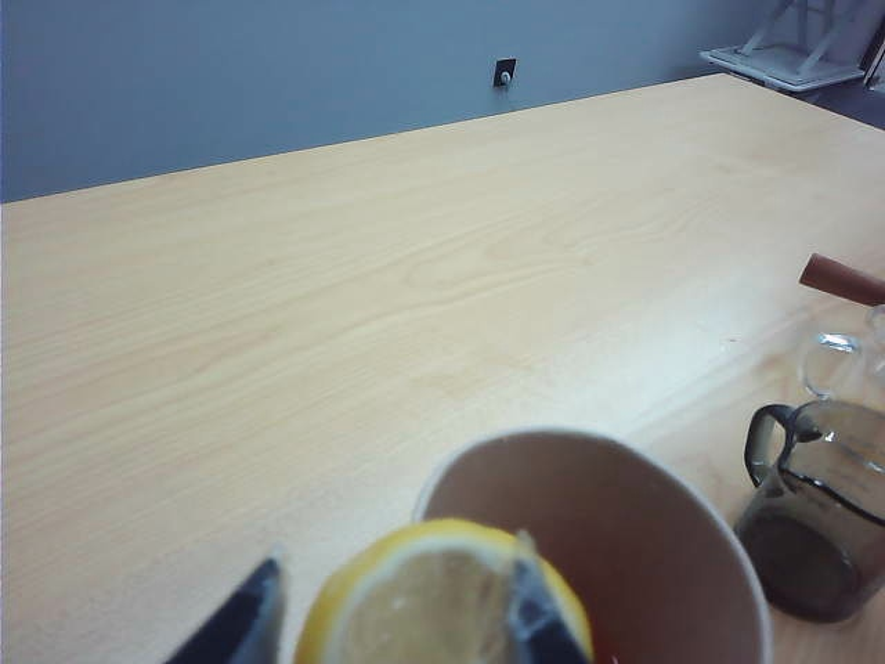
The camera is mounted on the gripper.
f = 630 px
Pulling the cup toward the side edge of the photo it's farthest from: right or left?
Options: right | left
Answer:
left
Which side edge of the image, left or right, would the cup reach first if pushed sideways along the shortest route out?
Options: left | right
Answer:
right
